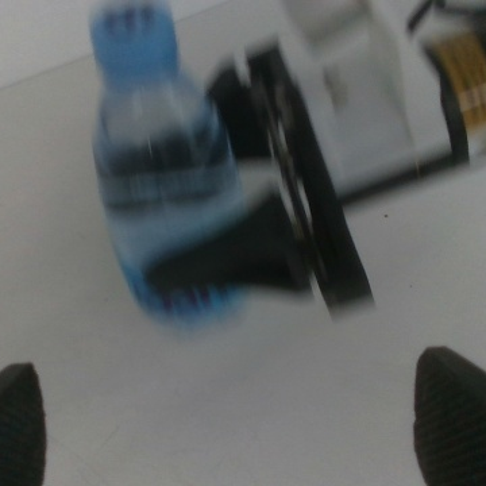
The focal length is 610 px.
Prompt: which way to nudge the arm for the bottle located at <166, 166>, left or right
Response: left

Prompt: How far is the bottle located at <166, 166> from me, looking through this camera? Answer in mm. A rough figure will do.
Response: 259 millimeters

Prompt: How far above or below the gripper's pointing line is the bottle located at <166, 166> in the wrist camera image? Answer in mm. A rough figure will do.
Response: 9 millimeters up

